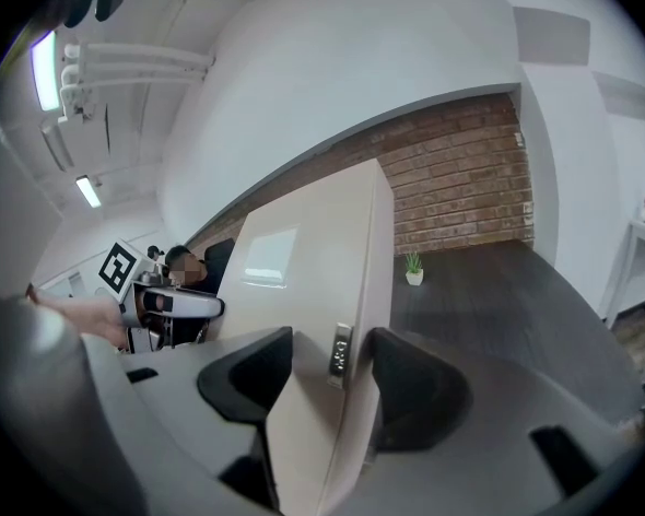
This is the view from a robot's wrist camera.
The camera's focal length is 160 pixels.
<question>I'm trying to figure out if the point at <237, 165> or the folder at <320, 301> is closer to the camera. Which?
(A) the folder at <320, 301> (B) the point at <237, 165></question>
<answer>A</answer>
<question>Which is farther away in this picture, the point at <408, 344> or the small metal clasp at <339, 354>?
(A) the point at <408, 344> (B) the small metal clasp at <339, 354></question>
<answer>B</answer>
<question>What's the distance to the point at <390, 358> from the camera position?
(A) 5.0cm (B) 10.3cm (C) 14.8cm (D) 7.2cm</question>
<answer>D</answer>
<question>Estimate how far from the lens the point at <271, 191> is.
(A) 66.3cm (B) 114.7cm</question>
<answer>B</answer>
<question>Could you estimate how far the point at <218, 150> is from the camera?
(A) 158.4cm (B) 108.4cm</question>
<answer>B</answer>
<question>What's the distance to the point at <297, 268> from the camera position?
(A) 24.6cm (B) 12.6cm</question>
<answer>B</answer>
